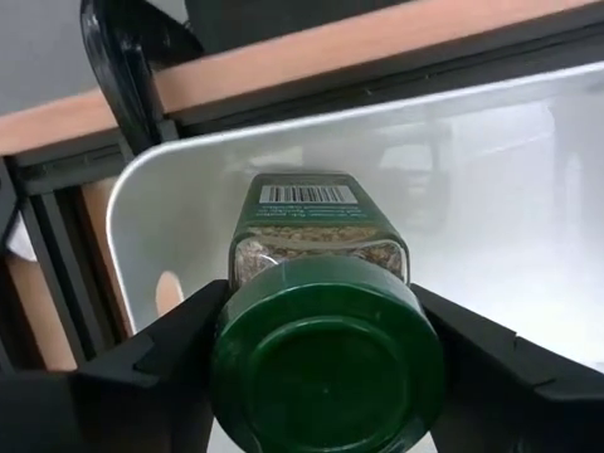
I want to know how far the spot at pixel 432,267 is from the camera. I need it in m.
around 0.189 m
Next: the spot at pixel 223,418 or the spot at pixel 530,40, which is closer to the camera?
the spot at pixel 223,418
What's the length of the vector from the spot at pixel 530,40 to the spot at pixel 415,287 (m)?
around 0.103 m
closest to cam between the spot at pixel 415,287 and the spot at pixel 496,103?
the spot at pixel 415,287
